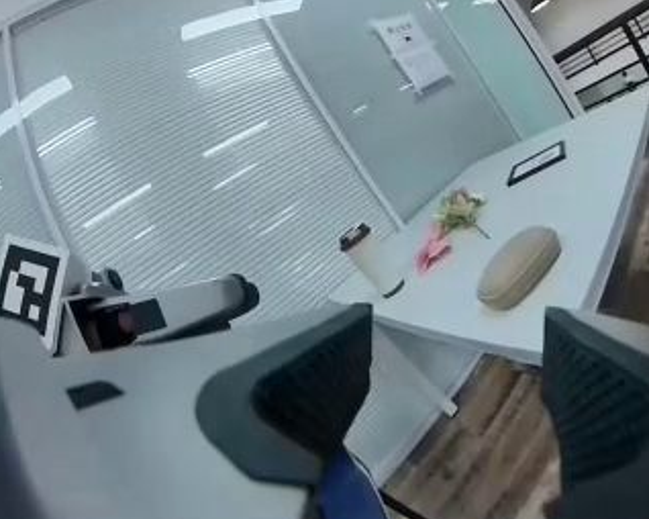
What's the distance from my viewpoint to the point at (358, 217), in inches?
Its depth is about 51.5 in.
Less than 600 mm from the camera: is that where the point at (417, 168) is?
no
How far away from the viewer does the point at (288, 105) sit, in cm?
Roughly 124.1 cm from the viewpoint.
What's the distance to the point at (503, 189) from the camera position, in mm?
About 824 mm.
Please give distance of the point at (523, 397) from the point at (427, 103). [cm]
I get 146.3 cm.
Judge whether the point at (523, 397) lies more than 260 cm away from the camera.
no
